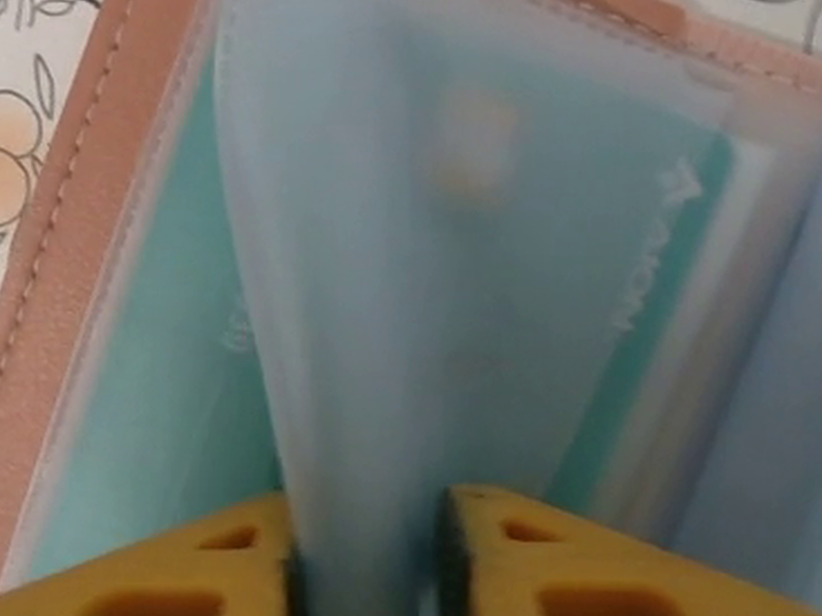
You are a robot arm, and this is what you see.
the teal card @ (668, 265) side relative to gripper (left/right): right
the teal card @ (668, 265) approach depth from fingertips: 0.013 m
